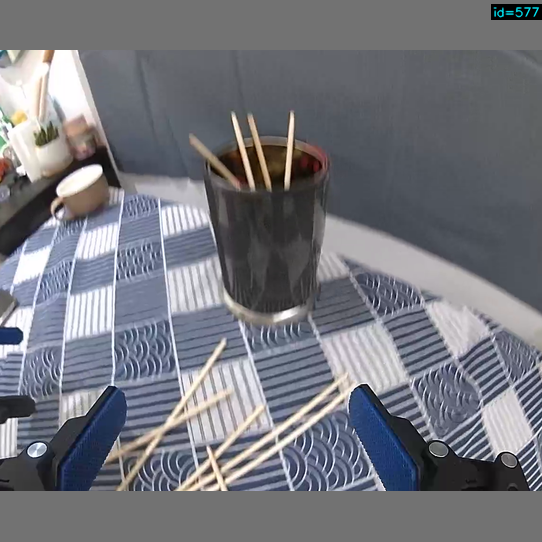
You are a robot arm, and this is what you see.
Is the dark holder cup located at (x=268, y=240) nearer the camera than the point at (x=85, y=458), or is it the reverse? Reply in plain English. The point at (x=85, y=458).
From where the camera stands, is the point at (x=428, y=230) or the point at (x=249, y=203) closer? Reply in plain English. The point at (x=249, y=203) is the nearer one.
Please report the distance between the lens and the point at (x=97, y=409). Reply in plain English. Depth: 3.1 inches.
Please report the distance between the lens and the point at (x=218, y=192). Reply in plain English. Approximately 8.3 inches.
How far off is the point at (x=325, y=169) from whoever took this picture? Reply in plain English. Estimated at 8.6 inches.
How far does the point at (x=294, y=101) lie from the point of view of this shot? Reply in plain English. Roughly 12.8 inches from the viewpoint.
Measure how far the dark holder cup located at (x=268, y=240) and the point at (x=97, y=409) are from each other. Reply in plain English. Looks like 6.9 inches.
